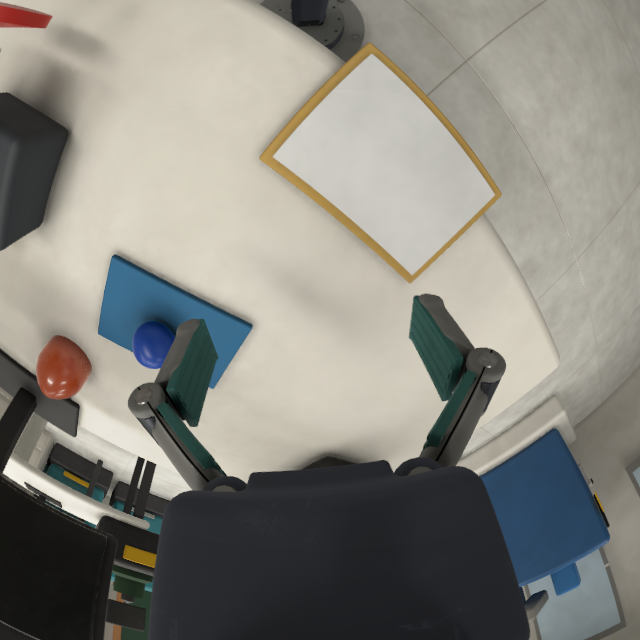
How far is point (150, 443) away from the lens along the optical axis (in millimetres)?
530

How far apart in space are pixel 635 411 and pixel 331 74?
4.241 meters

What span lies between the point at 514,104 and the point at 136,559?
8.777 ft

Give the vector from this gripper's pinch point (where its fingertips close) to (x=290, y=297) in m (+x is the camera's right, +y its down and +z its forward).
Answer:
(-0.030, -0.030, 0.208)

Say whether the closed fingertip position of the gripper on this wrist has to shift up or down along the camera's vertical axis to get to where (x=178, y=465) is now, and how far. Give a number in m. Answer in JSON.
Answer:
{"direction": "down", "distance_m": 0.042}

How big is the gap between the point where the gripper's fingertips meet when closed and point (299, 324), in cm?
23.3

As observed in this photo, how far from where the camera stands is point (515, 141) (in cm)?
84.1

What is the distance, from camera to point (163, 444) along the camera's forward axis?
3.24 inches

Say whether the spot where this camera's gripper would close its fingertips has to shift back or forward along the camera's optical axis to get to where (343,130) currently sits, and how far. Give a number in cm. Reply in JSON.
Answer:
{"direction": "forward", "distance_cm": 9.4}

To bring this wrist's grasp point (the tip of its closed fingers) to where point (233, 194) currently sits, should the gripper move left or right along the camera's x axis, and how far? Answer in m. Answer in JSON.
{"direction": "left", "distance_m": 0.083}

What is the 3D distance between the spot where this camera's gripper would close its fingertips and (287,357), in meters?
0.271

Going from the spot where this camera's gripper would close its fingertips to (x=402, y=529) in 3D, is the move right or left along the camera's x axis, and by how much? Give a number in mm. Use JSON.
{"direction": "right", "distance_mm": 19}

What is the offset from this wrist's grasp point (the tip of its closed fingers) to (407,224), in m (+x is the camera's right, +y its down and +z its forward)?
(0.097, -0.104, 0.152)

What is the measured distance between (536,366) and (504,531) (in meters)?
2.326

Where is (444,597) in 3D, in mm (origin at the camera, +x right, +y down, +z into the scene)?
(20, 45, 29)

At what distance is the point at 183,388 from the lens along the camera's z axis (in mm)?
99

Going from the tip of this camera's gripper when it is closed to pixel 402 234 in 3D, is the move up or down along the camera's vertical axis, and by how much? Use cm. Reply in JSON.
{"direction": "up", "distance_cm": 9.4}

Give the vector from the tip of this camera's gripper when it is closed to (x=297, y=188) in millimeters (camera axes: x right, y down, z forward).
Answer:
(-18, -134, 135)

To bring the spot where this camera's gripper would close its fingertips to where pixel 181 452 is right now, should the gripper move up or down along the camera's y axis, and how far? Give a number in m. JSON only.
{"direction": "down", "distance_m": 0.035}

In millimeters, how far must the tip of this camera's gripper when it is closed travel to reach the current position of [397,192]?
203
